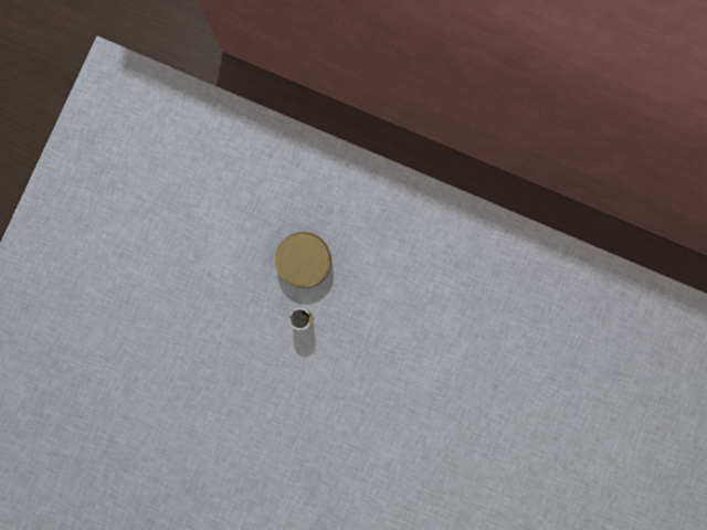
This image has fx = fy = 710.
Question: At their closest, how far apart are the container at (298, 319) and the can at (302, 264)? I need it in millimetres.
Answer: 30

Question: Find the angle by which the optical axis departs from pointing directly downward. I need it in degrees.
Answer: 4

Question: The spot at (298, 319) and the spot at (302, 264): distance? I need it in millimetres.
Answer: 89

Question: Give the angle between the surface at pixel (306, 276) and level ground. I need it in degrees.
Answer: 0

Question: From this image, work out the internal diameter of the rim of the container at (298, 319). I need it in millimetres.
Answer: 28

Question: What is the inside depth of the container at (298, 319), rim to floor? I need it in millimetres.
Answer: 47

